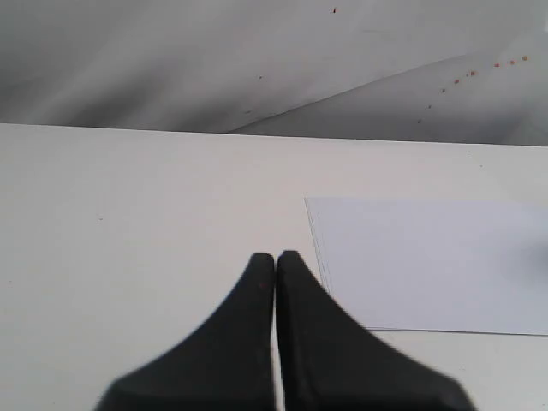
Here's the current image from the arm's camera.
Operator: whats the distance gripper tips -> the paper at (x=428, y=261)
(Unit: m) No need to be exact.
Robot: 0.37 metres
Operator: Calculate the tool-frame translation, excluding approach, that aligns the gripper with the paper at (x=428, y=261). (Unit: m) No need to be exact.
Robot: right: 0.16 metres / down: 0.16 metres
